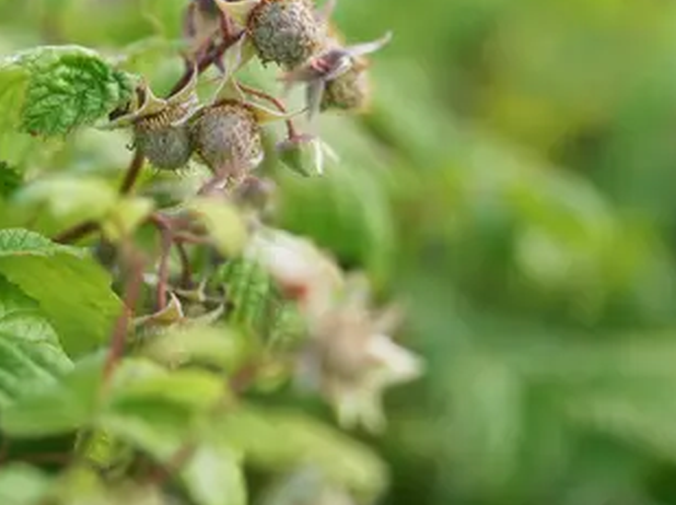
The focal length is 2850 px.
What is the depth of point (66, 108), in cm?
38.3
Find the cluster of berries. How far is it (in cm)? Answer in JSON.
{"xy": [228, 51], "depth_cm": 39.1}
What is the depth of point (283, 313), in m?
0.380
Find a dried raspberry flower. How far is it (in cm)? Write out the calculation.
Pixel: (355, 359)
Endpoints: (348, 291), (364, 427)
Size in pixels = √((364 − 348)² + (427 − 291)²) = 137 px
Real size ≈ 1.7 cm
Depth = focal length × real size ÷ size in pixels = 2850 × 1.7 ÷ 137 = 35.4 cm
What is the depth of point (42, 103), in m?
0.385
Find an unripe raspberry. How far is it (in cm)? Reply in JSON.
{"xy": [287, 25], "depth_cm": 38.1}
